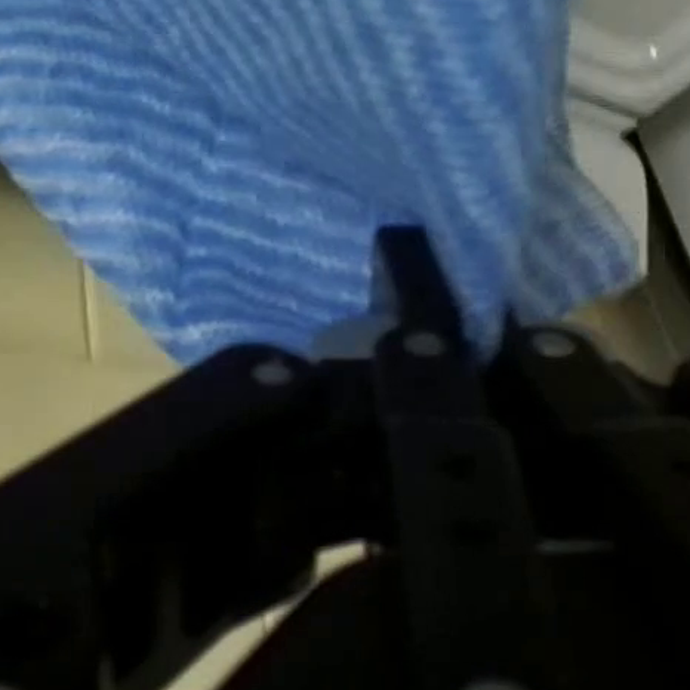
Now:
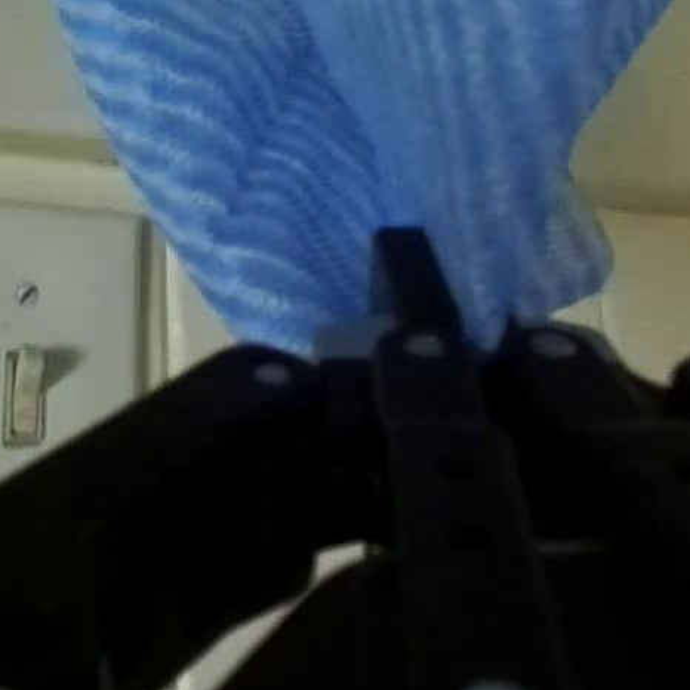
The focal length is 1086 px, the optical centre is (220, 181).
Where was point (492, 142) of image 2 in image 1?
moved
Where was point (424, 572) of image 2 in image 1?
on the gripper
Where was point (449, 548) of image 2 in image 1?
on the gripper
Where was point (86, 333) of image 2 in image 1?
out of view
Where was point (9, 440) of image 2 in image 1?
out of view
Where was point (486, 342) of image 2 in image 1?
on the gripper
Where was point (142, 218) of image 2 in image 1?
out of view
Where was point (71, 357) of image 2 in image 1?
out of view
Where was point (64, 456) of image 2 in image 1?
on the gripper
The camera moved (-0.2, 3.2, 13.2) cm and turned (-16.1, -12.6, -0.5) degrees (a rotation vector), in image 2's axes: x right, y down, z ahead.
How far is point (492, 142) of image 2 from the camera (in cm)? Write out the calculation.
Same point in image 1: it moved, so can't triangulate
Estimated depth: about 15.9 cm
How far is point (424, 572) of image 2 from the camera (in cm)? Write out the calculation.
Same point in image 1: it moves with the camera, so can't triangulate
Estimated depth: about 8.2 cm
